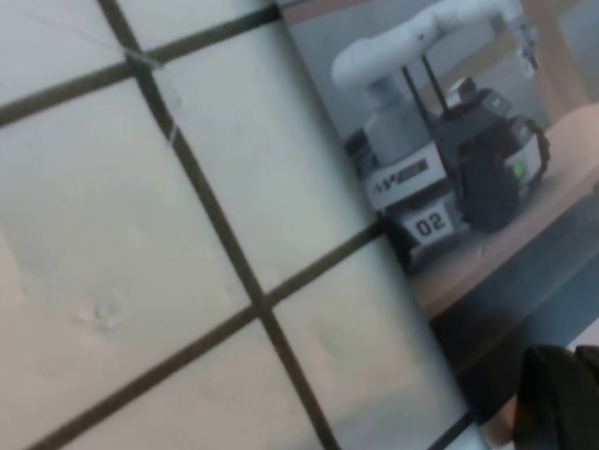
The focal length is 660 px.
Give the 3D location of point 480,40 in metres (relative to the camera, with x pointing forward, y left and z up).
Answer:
(0.124, -0.033, 0.034)

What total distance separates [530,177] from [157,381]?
0.079m

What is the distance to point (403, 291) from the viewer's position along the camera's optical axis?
0.408 feet

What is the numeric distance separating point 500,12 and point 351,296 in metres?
0.060

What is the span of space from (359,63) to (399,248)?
0.033 metres

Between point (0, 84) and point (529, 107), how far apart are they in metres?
0.092

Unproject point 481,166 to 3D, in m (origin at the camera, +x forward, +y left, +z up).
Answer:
(0.124, -0.034, 0.011)

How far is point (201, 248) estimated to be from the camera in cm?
10.8

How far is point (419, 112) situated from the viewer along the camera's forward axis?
0.119m

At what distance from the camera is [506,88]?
0.126 meters

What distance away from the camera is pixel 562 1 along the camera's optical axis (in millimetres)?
132

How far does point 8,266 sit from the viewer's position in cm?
9.4

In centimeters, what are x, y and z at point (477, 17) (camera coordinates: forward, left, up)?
(12.3, -3.3, 3.8)

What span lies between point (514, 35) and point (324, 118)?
41 millimetres

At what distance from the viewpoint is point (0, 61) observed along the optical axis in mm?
94

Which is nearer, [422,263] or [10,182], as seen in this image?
[10,182]

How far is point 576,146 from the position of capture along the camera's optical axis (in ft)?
0.437

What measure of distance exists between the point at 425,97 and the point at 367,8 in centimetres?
1.9

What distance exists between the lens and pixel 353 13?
0.115 meters
